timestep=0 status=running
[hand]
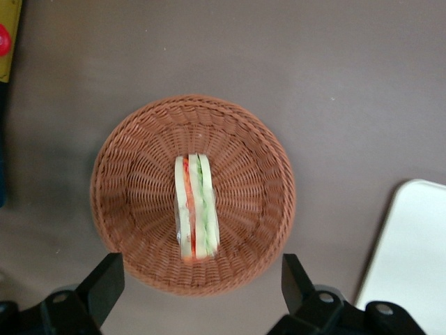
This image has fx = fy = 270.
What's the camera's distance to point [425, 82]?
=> 40.8cm
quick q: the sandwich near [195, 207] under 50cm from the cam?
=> yes
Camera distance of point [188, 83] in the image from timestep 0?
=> 41.5cm
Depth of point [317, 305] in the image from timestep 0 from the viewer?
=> 10.0cm
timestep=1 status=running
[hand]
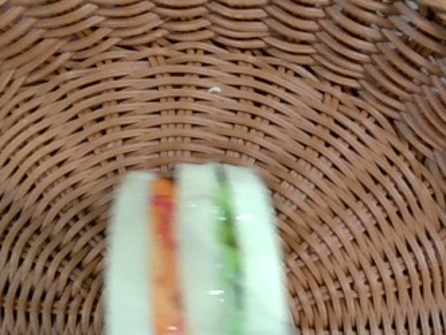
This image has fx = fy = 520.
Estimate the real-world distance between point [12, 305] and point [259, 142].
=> 11.2cm
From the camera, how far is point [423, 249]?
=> 18.6cm
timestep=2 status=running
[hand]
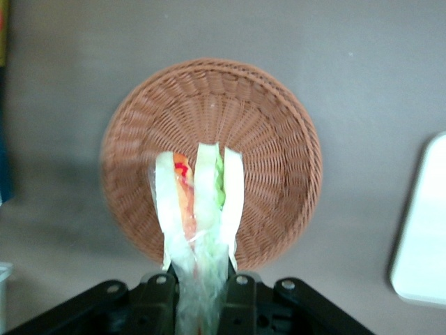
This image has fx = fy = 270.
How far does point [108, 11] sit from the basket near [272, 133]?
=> 28.9cm
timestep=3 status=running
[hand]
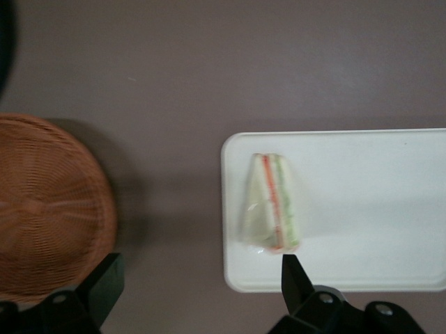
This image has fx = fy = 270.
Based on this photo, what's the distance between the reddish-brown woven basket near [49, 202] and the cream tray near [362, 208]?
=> 50.3cm
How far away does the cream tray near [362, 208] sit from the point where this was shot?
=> 42.9cm
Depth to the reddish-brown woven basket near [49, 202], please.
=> 43.4cm
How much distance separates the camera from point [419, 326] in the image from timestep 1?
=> 18.6cm
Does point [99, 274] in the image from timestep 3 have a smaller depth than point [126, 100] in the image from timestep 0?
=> yes
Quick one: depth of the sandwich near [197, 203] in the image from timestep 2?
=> 14.2cm
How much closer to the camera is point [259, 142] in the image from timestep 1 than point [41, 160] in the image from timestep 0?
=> 24.4cm
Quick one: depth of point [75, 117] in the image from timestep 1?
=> 20.0cm
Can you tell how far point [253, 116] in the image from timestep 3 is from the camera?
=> 41.4cm
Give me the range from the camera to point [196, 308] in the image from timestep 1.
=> 12.7cm
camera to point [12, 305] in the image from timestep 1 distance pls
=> 19.9cm
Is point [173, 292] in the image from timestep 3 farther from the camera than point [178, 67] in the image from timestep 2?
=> yes
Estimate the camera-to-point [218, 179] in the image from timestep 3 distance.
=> 43.2cm
